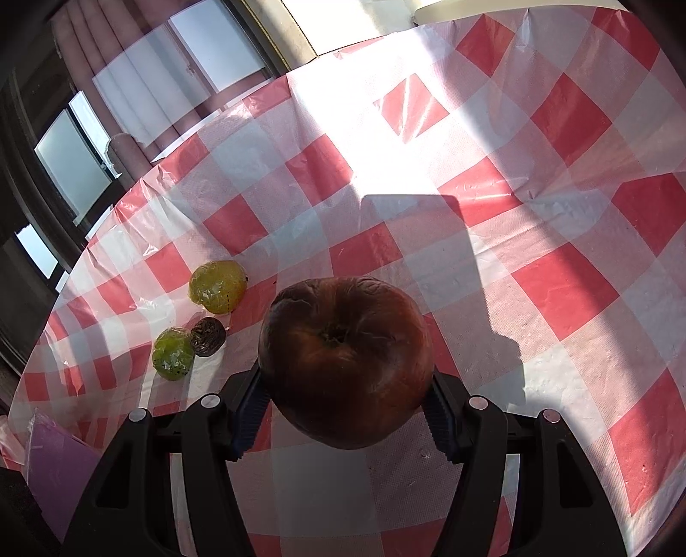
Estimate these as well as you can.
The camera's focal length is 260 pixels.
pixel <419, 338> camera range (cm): 7.7
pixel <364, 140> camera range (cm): 22.4
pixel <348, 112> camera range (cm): 21.1
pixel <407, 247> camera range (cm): 19.8
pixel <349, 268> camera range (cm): 21.2
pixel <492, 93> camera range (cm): 15.5
